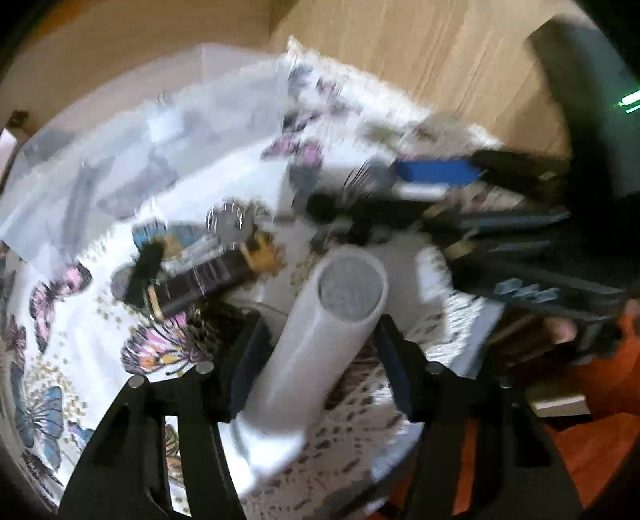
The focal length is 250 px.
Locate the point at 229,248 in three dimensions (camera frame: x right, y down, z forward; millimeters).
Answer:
(-55, -6, 141)

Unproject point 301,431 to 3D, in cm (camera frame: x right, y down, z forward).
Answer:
(-0.8, 7.6, 8.9)

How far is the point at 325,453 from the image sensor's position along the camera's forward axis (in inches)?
3.54

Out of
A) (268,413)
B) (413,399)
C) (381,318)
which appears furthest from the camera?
(381,318)

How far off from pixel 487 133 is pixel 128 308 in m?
0.357

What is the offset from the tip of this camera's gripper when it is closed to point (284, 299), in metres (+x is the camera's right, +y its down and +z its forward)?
(-0.019, -0.013, 0.002)

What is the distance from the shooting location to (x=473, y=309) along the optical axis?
0.141 meters

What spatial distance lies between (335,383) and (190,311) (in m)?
0.081

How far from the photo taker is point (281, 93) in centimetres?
17.3

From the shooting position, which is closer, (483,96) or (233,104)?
(233,104)

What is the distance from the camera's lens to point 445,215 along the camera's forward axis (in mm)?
93

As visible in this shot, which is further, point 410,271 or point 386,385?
point 410,271

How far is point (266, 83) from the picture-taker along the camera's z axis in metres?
0.153

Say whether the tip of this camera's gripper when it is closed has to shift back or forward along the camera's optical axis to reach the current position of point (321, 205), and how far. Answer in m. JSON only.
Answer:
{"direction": "forward", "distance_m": 0.031}

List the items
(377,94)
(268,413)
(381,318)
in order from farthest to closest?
(377,94) → (381,318) → (268,413)

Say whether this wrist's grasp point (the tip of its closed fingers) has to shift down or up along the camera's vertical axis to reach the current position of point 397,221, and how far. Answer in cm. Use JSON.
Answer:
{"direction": "up", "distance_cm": 5.3}

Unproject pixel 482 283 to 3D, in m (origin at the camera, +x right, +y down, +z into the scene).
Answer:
(0.053, 0.008, 0.068)

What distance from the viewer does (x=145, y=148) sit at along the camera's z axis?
11.9 cm

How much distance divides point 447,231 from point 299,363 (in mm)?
80

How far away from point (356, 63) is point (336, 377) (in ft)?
1.148

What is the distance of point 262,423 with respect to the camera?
8.5 centimetres

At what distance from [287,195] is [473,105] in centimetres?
23.0

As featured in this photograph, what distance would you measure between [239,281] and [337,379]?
0.071 metres

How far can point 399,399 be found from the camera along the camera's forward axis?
2.87 inches

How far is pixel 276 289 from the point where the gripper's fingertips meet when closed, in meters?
0.030

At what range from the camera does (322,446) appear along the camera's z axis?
92 millimetres

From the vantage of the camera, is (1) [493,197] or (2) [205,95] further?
(1) [493,197]
